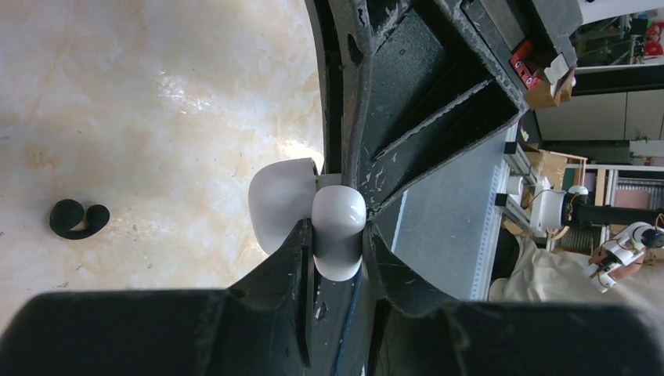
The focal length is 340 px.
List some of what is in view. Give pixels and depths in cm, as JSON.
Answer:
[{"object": "glossy white case", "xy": [338, 210], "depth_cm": 13.0}, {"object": "marbled tabletop", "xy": [156, 94], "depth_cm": 21.9}]

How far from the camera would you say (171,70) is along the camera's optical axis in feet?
0.736

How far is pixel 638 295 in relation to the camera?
77.5cm

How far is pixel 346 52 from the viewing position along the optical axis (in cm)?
9.9

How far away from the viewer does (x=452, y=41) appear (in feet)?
0.336

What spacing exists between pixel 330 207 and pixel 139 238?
156 millimetres

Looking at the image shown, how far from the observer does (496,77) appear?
10.4cm

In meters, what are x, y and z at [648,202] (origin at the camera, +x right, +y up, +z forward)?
(2.748, -0.127, 2.954)

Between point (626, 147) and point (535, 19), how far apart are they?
200.77 inches

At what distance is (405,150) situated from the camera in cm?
13.2

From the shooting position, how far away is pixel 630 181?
3.082 metres

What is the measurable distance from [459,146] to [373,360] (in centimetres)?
8.3

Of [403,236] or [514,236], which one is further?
[514,236]

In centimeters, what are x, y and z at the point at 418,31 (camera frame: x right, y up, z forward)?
(2.4, 4.7, 10.2)

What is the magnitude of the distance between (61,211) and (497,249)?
99.7cm

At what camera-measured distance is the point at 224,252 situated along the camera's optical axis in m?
0.266

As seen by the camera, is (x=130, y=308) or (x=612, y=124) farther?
(x=612, y=124)

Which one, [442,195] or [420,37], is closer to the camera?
[420,37]
